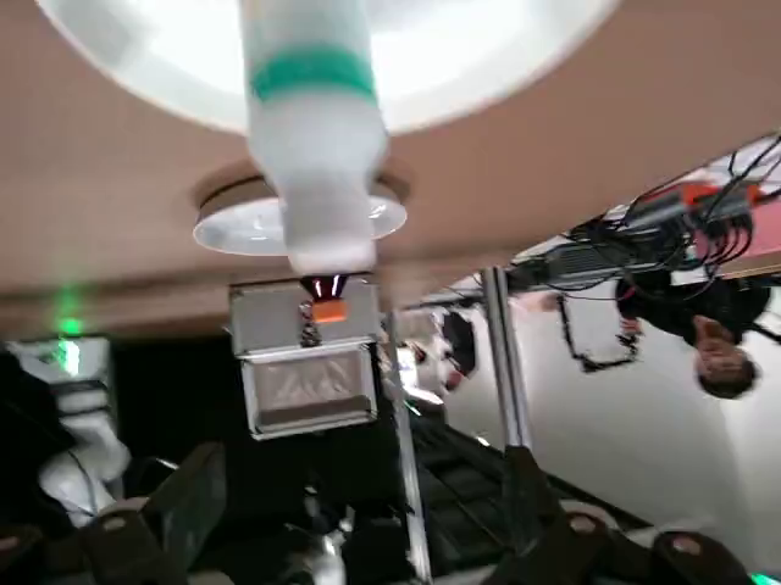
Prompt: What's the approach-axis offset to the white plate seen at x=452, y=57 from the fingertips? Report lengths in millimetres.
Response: Around 69 mm to go.

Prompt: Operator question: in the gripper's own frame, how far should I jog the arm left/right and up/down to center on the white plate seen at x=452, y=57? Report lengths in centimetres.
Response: Aligning the claw with the white plate seen at x=452, y=57 in the gripper's own frame takes 3.3 cm to the right and 14.9 cm up.

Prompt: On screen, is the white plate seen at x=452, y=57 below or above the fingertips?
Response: In the image, the white plate seen at x=452, y=57 is above the fingertips.

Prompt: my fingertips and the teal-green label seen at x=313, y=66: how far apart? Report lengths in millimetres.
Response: Around 124 mm, I'd say.

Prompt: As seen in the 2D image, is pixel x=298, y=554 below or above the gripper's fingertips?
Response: Pixel x=298, y=554 appears below the gripper's fingertips in the 2D image.

